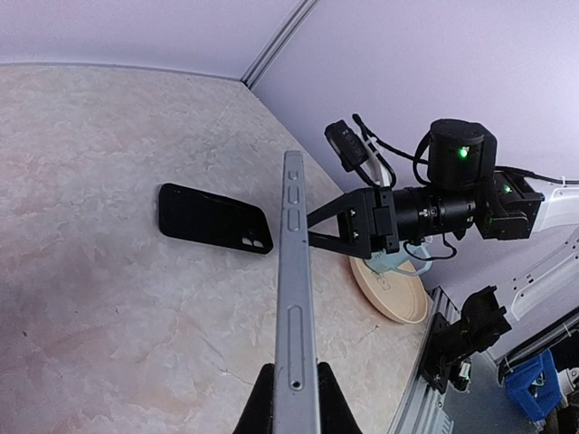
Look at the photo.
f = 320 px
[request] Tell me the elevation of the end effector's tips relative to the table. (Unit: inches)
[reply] 7.3 inches
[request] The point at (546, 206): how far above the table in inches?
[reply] 11.6 inches
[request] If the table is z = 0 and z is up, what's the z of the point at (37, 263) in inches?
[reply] 0.0 inches
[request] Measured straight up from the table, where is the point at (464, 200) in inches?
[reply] 8.8 inches
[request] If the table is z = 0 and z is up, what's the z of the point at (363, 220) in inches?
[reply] 5.7 inches
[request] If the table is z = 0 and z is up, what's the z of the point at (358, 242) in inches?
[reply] 5.0 inches
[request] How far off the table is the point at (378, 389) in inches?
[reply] 0.0 inches
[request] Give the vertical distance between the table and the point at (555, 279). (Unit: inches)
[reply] 9.9 inches
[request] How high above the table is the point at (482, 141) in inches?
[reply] 11.0 inches
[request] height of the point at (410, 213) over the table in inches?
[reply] 6.9 inches
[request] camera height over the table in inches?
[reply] 10.4 inches
